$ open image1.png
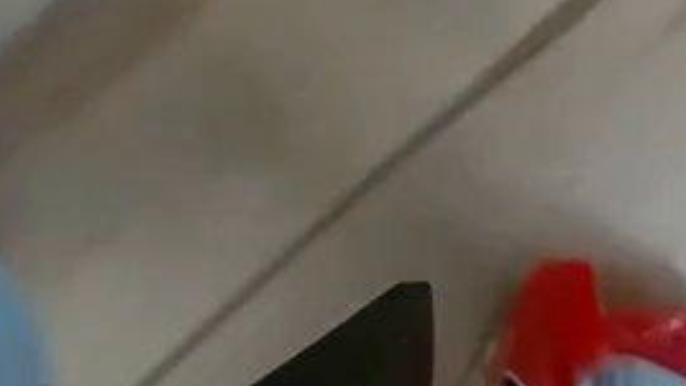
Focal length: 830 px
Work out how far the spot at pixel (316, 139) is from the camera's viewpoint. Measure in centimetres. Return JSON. {"result_cm": 11.8}
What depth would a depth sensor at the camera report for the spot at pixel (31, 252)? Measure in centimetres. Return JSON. {"result_cm": 11.9}
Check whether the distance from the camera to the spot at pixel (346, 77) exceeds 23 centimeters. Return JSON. {"result": false}
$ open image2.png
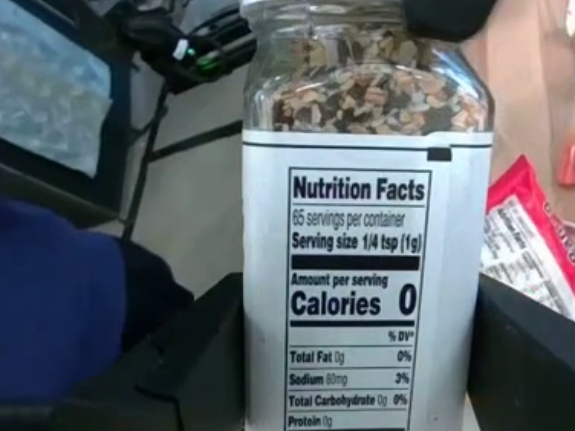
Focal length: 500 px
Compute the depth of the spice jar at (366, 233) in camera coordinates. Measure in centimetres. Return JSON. {"result_cm": 8.1}
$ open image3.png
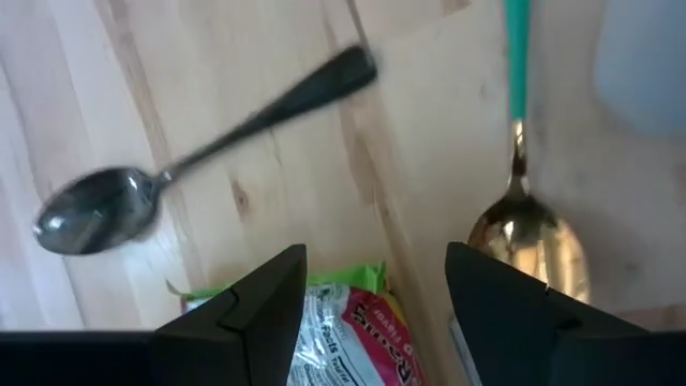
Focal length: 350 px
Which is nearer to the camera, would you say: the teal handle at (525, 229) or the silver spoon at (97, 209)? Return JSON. {"result": "teal handle"}
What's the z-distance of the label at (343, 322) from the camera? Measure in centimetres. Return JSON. {"result_cm": 12.2}
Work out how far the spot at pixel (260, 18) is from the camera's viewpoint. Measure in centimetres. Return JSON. {"result_cm": 16.4}
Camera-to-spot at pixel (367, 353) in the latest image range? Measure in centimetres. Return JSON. {"result_cm": 12.2}
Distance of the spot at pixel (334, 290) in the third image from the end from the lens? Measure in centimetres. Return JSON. {"result_cm": 12.7}
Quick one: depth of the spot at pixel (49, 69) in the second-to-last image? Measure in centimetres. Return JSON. {"result_cm": 235.1}
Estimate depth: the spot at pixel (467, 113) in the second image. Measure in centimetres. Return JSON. {"result_cm": 7.8}
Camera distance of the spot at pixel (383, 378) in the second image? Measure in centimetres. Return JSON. {"result_cm": 8.7}
